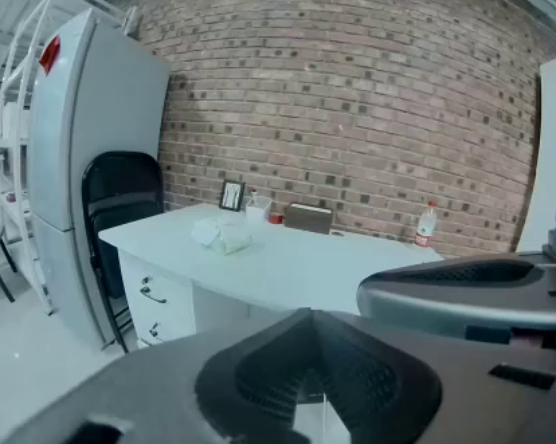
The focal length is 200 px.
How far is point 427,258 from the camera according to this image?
2.291 feet

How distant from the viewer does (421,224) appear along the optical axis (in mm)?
708

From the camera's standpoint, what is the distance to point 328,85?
801 millimetres

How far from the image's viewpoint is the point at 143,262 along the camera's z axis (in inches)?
19.98

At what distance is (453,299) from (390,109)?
0.99 m

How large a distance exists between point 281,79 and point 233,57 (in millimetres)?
313

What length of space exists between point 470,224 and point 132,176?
5.532ft

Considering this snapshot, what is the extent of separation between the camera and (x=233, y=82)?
91.0 centimetres

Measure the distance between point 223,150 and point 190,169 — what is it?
0.23 metres

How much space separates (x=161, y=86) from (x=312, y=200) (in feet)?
3.28

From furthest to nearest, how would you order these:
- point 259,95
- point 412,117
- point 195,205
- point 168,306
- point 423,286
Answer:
point 195,205
point 259,95
point 412,117
point 168,306
point 423,286

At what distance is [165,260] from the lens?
19.91 inches

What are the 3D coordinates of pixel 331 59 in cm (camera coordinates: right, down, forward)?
(22.7, -76.8, 76.5)

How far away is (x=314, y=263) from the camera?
0.59 metres

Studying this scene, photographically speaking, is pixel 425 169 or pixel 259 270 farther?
pixel 425 169

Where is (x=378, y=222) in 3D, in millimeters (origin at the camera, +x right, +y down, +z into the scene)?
(477, 4, 894)

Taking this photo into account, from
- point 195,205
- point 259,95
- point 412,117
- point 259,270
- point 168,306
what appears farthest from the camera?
point 195,205

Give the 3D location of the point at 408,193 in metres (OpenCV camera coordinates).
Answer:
(0.612, -0.130, 0.823)

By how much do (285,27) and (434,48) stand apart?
2.497 feet

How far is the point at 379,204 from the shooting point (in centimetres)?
87.4

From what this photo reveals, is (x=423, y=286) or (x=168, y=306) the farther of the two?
(x=168, y=306)

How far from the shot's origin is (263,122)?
0.92m

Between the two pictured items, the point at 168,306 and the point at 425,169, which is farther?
the point at 425,169
